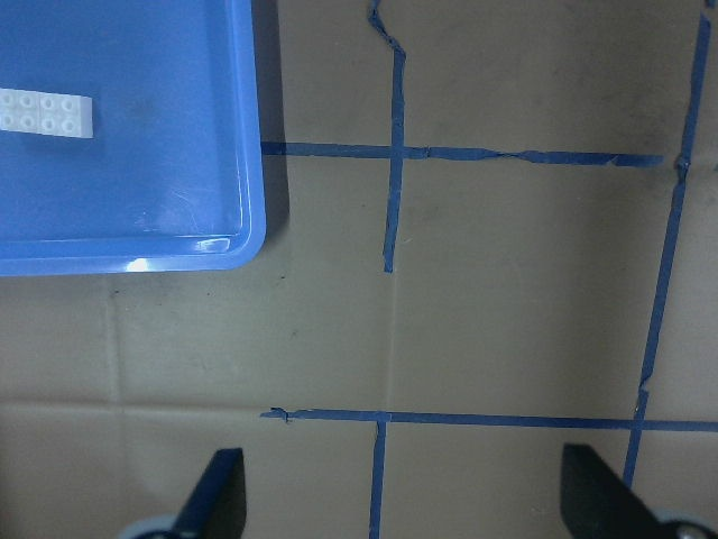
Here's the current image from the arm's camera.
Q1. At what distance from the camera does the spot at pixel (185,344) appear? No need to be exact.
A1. The camera is 47 centimeters from the spot at pixel (185,344).

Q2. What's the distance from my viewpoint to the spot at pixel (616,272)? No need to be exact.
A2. 45 centimeters from the camera.

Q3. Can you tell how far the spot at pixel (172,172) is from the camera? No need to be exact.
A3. It's about 43 centimeters away.

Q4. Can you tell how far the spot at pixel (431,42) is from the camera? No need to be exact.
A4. Depth: 41 centimeters.

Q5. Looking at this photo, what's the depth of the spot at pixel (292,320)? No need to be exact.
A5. Estimated at 46 centimeters.

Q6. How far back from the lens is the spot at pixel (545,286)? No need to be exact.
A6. Estimated at 45 centimeters.

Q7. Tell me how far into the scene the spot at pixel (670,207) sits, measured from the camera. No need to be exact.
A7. Approximately 44 centimeters.

